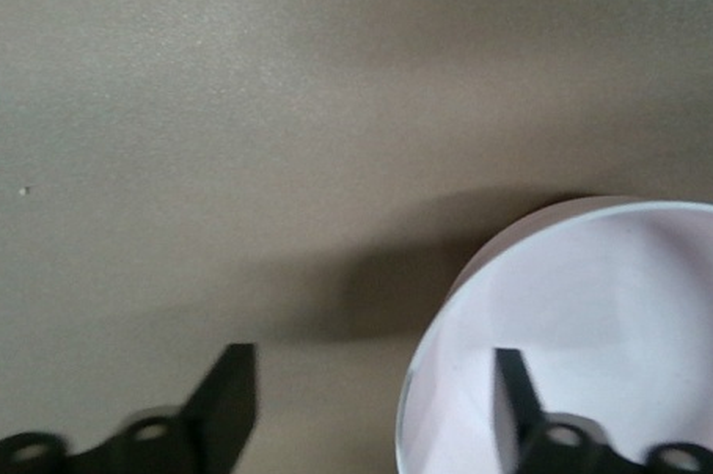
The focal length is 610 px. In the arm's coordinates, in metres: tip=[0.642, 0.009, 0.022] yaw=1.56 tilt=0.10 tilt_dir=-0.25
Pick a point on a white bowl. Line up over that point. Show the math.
White bowl: at (666, 319)
Spot straight below the gripper: (378, 366)
Gap right in the image ~ 0.083 m
Gap up in the image ~ 0.016 m
Image right, in the arm's axes = (cos(yaw), sin(yaw)) = (cos(1.56), sin(1.56)) = (0.011, 1.000)
Image up, in the arm's axes = (-sin(yaw), cos(yaw)) = (-1.000, 0.011)
Move = gap right * image right + gap up * image up = 0.083 * (0.011, 1.000) + 0.016 * (-1.000, 0.011) = (-0.015, 0.083) m
Target = tip + move = (0.642, 0.009) + (-0.015, 0.083) = (0.627, 0.092) m
Length of the move = sqrt((-0.015)**2 + 0.083**2) = 0.084 m
Lined up to begin with (within 0.02 m)? 0.084 >= 0.02, so no
